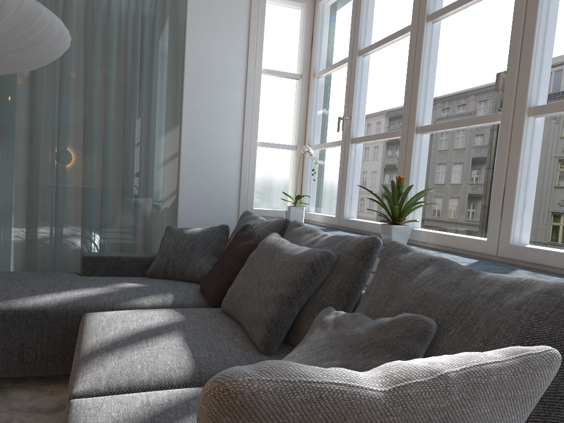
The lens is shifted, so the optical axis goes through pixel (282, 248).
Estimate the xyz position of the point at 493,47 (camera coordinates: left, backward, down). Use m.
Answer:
(-10.16, -23.36, -9.64)

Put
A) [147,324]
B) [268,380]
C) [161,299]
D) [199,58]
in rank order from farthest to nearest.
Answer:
[199,58]
[161,299]
[147,324]
[268,380]

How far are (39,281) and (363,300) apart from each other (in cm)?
194

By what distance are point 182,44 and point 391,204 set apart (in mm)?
2067

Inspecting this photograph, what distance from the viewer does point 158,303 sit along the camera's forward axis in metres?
2.44

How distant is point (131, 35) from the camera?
3255 millimetres

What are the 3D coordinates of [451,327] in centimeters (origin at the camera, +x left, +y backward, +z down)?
(-39, -112, 18)

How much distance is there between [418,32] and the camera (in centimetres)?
241

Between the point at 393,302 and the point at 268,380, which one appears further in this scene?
the point at 393,302

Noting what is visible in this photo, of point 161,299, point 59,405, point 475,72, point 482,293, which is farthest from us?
point 475,72

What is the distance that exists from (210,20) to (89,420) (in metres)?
2.99

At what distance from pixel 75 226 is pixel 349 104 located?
1.99 meters

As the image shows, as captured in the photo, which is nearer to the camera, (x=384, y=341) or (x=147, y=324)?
(x=384, y=341)

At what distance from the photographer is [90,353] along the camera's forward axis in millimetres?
1691

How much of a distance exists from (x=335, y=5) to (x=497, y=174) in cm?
3520

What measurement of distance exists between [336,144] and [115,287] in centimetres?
168

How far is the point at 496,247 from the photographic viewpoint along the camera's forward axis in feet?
6.22

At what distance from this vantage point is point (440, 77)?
81.7ft

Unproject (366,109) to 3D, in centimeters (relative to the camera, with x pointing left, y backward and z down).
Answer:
(-466, -2686, -763)

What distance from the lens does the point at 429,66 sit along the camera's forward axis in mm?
32311

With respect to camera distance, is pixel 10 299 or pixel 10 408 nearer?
pixel 10 408

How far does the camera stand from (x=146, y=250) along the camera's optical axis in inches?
136

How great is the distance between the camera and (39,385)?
92.5 inches
